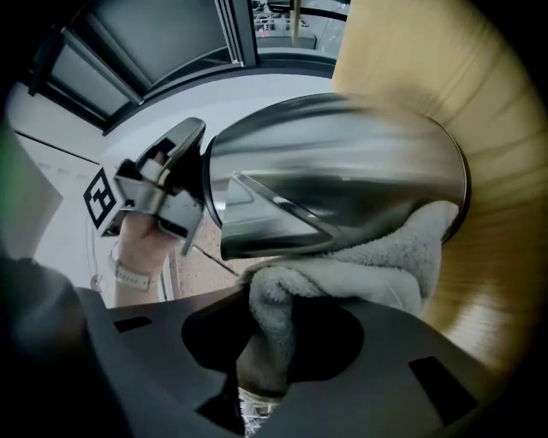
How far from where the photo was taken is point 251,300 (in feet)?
0.266

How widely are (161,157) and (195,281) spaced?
77.80 inches

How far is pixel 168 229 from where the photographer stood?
0.393 ft

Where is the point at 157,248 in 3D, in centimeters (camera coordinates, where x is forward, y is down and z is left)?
(12.0, 3.4, 13.7)

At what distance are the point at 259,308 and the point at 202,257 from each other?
182.5cm

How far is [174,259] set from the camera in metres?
1.574

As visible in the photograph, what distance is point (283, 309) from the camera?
78 mm

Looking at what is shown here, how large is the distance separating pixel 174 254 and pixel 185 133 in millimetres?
2092

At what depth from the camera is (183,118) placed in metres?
0.546

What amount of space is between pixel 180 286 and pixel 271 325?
2222 mm

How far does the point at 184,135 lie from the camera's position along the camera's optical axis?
4.41 inches

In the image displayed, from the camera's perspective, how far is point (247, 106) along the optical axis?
53.5 centimetres

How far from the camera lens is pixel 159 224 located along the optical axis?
115 mm

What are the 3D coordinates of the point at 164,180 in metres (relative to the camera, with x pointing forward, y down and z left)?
(0.110, -0.042, 0.117)

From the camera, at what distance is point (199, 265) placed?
1.563 metres

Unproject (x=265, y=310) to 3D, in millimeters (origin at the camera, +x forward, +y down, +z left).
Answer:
(77, 62, 6)

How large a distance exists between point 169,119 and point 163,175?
0.848 metres
